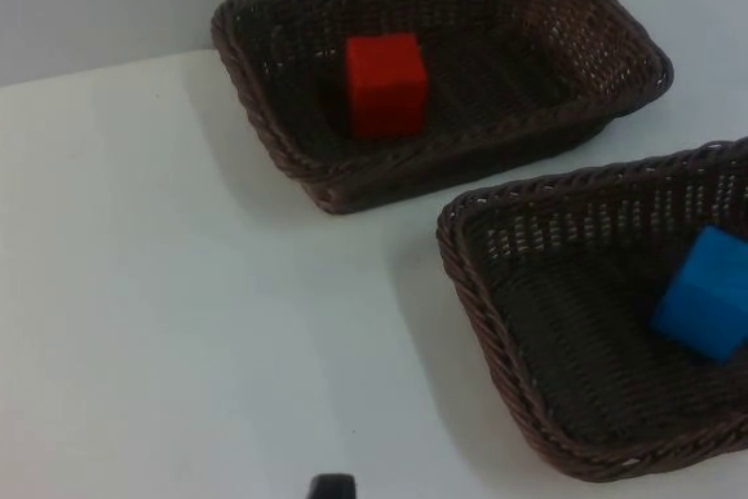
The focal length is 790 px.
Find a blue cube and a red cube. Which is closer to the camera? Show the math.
Blue cube: pixel (706, 295), depth ≈ 45.4 cm
Red cube: pixel (385, 83), depth ≈ 53.1 cm
Depths: 45.4 < 53.1
Closer to the camera: blue cube
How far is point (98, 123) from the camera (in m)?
0.598
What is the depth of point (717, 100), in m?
0.641
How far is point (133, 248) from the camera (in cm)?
53.3
